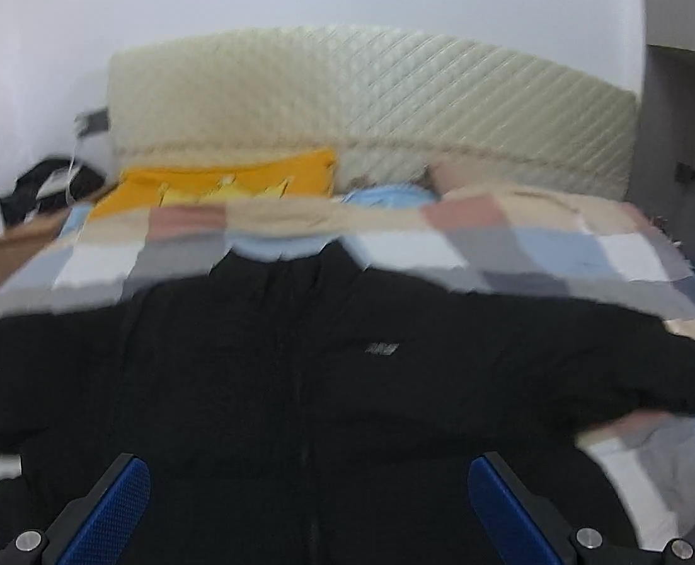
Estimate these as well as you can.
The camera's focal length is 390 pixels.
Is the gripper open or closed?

Open

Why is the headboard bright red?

The headboard isn't red; it is a pale cream color.

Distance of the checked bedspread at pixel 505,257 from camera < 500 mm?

No.

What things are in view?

Jacket, bed, checked bedspread, yellow pillow, headboard, gripper fingers

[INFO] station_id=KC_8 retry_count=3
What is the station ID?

KC_8

